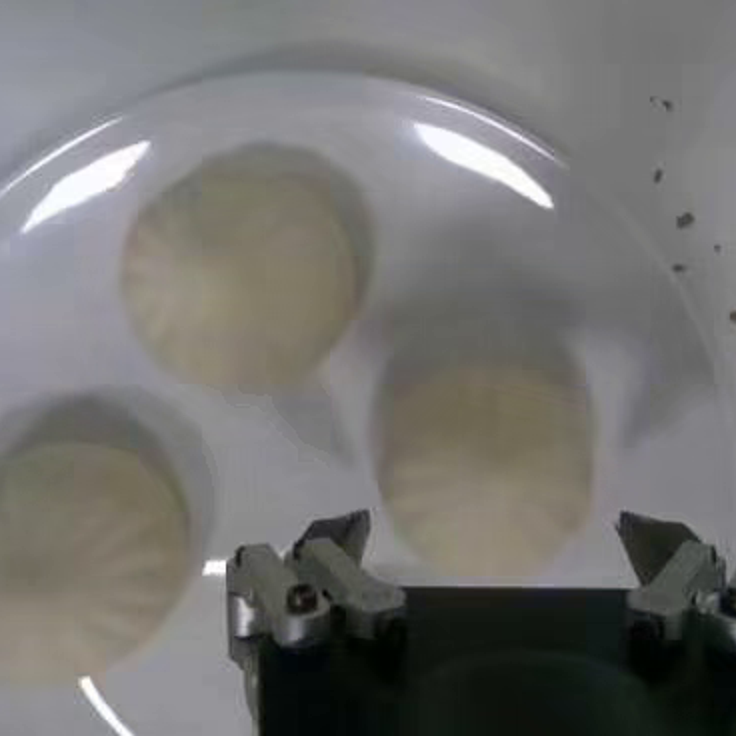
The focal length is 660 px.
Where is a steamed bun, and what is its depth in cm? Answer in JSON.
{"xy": [485, 465], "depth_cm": 25.8}
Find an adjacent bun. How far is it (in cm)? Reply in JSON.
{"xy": [243, 275], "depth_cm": 24.5}
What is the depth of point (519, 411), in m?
0.259
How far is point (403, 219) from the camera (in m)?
0.251
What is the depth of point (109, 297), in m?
0.238
